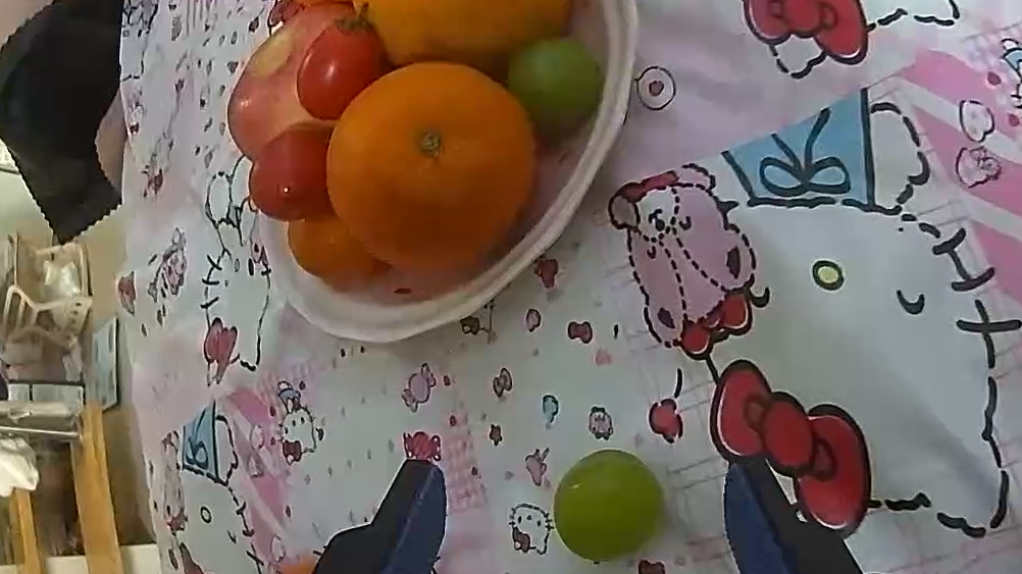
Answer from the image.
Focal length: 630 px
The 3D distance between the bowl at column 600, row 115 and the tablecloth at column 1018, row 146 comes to 5.3 inches.
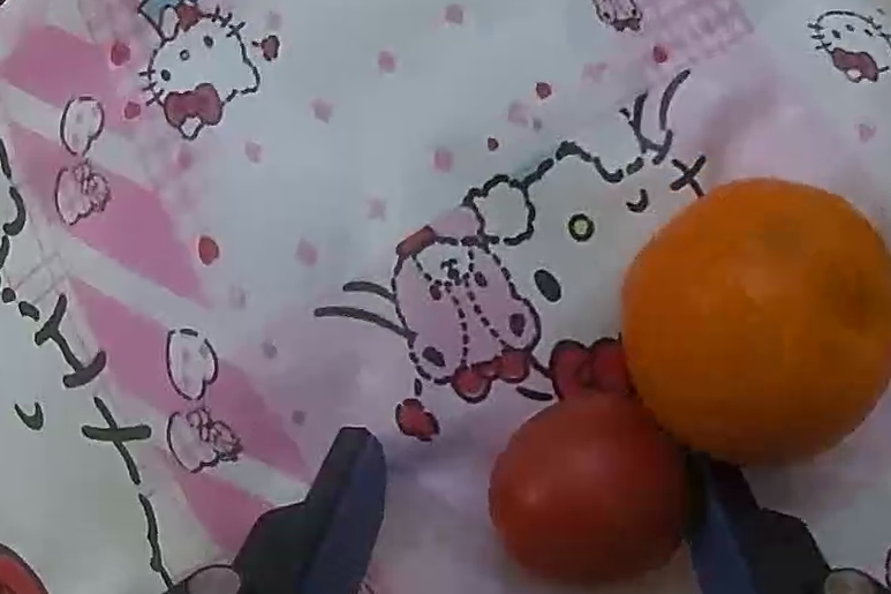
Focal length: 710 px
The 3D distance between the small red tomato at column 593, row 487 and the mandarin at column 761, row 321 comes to 1.4 inches.
